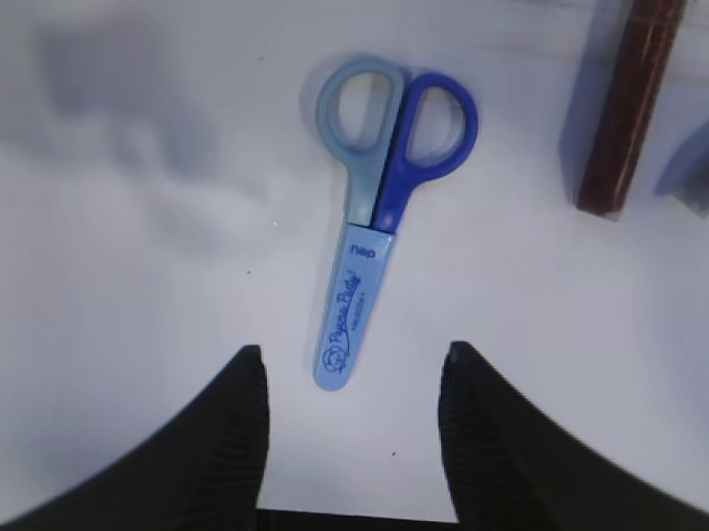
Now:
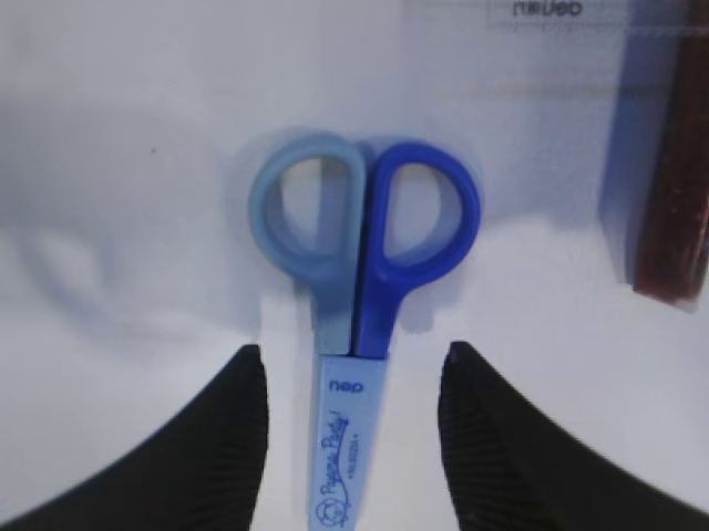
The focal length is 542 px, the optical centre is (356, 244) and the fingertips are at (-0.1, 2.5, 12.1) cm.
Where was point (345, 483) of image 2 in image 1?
[348, 334]
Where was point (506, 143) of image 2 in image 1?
[502, 83]
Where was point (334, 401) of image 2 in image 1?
[352, 262]
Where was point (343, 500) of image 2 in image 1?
[345, 349]
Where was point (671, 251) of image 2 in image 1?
[604, 177]
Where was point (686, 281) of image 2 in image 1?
[613, 197]
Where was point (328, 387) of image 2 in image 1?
[349, 250]
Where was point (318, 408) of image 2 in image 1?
[339, 267]
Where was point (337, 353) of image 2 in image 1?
[360, 224]
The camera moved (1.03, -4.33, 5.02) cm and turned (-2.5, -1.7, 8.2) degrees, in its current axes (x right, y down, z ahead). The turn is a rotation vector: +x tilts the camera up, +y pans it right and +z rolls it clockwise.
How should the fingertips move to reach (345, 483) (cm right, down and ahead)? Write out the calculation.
Same point in image 1: (348, 334)
Lens distortion: small
Without the rotation = (348, 334) rotated by (2.5, 1.7, -8.2) degrees = (375, 309)
Shift in y = 309 − 483 = -174 px
Pixels from centre = 309 − 244 = 65 px
Depth = (focal length × move down − pixels from centre × move ahead) ÷ shift = (542 × (-4.33) − 65 × 5.02) ÷ (-174) = (-2346.86 − 326.3) ÷ (-174) = -2673.16 ÷ (-174) = 15.4 cm
Right of the camera = (x − centre x) × depth ÷ focal length = (345 − 356) × 15.4 ÷ 542 = -0.3 cm
Down from the camera = (y − centre y) × depth ÷ focal length = (483 − 244) × 15.4 ÷ 542 = 6.8 cm
From the fingertips = (right, down, depth) − fingertips = (-0.3, 6.8, 15.4) − (-0.1, 2.5, 12.1) = (-0.2, 4.3, 3.3) cm
Between the fingers? no
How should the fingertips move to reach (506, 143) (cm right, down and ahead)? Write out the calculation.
Same point in image 1: (502, 83)
Lens distortion: small
Without the rotation = (502, 83) rotated by (2.5, 1.7, -8.2) degrees = (495, 35)
Shift in y = 35 − 143 = -108 px
Pixels from centre = 35 − 244 = -209 px
Depth = (focal length × move down − pixels from centre × move ahead) ÷ shift = (542 × (-4.33) − (-209) × 5.02) ÷ (-108) = (-2346.86 − (-1049.18)) ÷ (-108) = -1297.68 ÷ (-108) = 12.0 cm
Right of the camera = (x − centre x) × depth ÷ focal length = (506 − 356) × 12.0 ÷ 542 = 3.3 cm
Down from the camera = (y − centre y) × depth ÷ focal length = (143 − 244) × 12.0 ÷ 542 = -2.2 cm
From the fingertips = (right, down, depth) − fingertips = (3.3, -2.2, 12.0) − (-0.1, 2.5, 12.1) = (3.4, -4.7, -0.1) cm
Between the fingers? no
